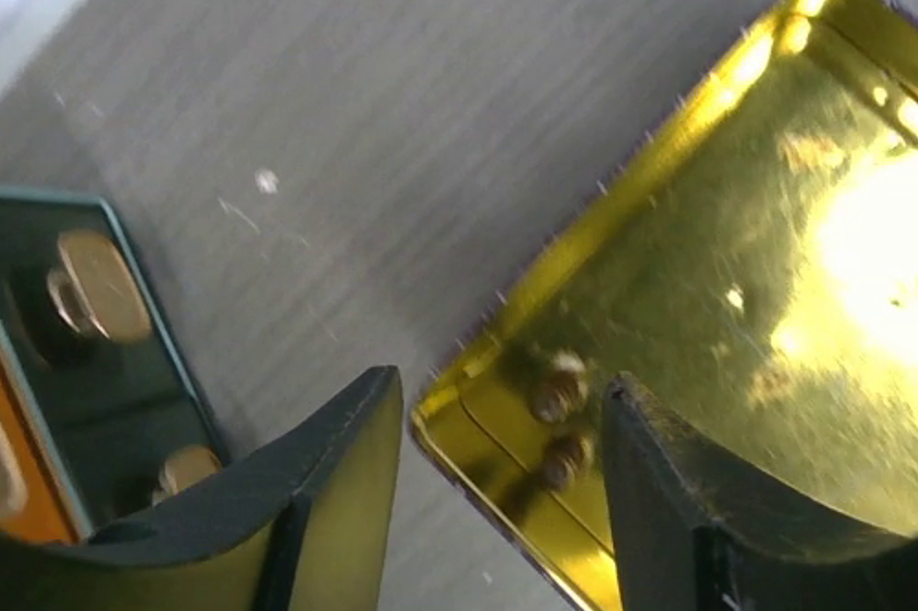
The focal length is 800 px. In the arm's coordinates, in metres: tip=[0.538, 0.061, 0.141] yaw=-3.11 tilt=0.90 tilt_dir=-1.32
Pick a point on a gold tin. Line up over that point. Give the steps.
Gold tin: at (860, 265)
Spot straight below the gripper: (592, 346)
Offset right in the image ≈ 0.083 m
Offset up in the image ≈ 0.026 m
Image right, in the arm's axes = (cos(yaw), sin(yaw)) = (cos(-3.11), sin(-3.11)) = (-1.000, -0.032)
Image up, in the arm's axes = (-sin(yaw), cos(yaw)) = (0.032, -1.000)
Move = offset right × image right + offset up × image up = 0.083 × (-1.000, -0.032) + 0.026 × (0.032, -1.000) = (-0.082, -0.029) m
Goal = tip + move = (0.538, 0.061) + (-0.082, -0.029) = (0.456, 0.032) m
Length of the move = √((-0.082)² + (-0.029)²) = 0.087 m
Lined up before moving (within 0.02 m)? 0.087 ≥ 0.02, so no
